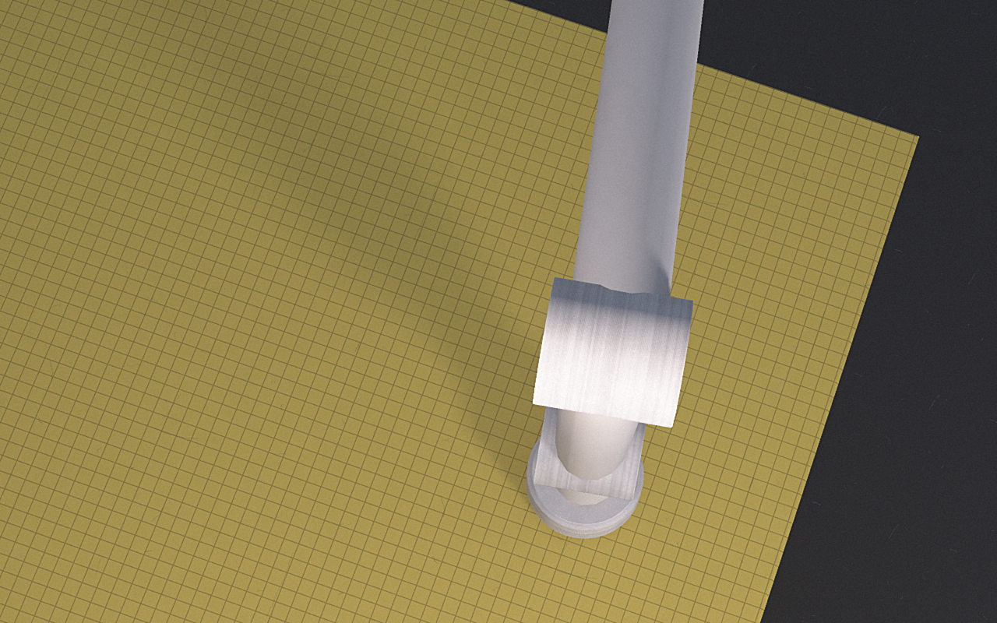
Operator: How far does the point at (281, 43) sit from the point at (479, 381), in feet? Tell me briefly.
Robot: Best guess: 1.1 ft.
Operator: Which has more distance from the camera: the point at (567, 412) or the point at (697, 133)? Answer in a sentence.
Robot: It's the point at (697, 133).
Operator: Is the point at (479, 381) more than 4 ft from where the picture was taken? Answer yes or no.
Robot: Yes
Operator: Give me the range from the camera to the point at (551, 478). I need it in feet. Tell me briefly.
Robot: Roughly 6.4 ft from the viewpoint.
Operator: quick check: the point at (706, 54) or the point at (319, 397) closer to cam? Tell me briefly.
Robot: The point at (319, 397).
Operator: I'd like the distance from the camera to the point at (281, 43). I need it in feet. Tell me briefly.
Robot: Depth: 7.2 ft.
